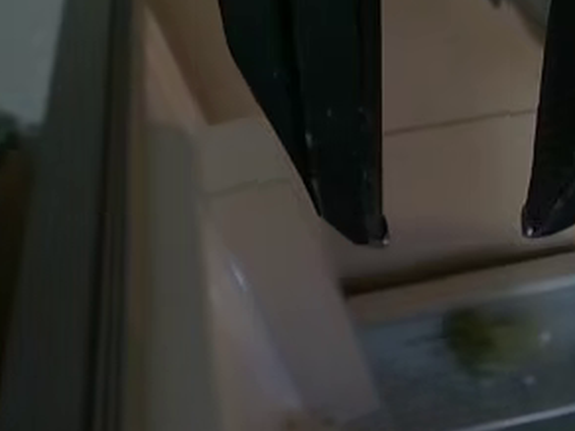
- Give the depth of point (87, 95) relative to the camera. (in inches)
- 22 in
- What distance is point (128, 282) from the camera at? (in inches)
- 17 in
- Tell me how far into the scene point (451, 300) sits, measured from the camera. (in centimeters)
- 107 cm
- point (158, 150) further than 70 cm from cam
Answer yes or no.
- no
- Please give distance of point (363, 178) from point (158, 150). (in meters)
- 0.47 m
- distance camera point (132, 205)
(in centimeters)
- 48 cm
